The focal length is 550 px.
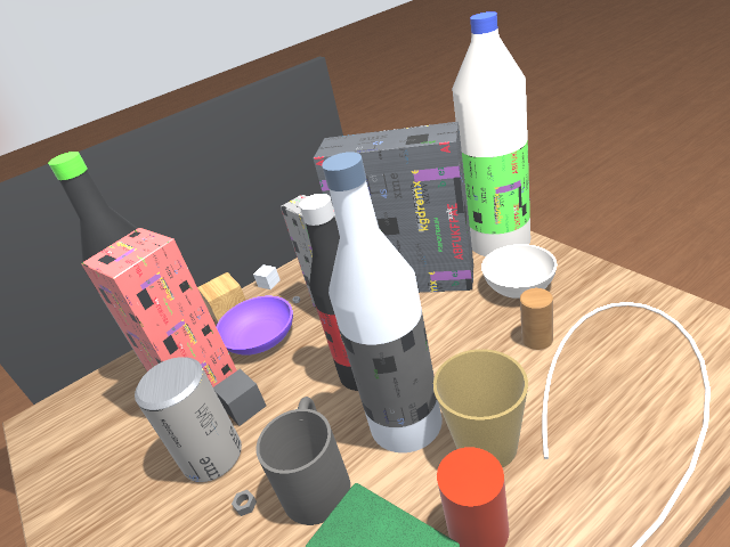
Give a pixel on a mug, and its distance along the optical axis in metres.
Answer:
[297, 448], 0.539 metres

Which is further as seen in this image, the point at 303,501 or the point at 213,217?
the point at 213,217

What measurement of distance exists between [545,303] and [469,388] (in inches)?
5.18

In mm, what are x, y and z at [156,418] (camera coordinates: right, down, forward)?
(-192, 134, 508)

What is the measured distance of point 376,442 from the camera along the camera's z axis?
1.852ft

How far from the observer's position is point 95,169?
0.89 metres

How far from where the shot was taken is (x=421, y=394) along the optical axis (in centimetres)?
51.1

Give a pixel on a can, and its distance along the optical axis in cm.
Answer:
(188, 418), 51.4 cm

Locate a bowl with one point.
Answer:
(256, 325)

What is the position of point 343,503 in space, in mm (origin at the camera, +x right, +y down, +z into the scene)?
(-19, 204, 487)

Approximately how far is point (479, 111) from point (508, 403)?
13.55 inches

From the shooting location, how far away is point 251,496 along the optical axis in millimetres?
531

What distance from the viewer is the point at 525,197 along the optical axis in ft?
2.41

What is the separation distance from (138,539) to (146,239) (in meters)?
0.29

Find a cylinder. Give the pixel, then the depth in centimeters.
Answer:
(473,498), 41.1 centimeters

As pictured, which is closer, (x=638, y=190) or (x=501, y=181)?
(x=501, y=181)

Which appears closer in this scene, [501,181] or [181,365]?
[181,365]

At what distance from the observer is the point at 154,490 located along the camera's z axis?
0.57 metres

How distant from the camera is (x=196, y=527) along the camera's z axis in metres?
0.53

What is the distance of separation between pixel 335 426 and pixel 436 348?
153 millimetres

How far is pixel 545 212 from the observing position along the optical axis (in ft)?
6.71
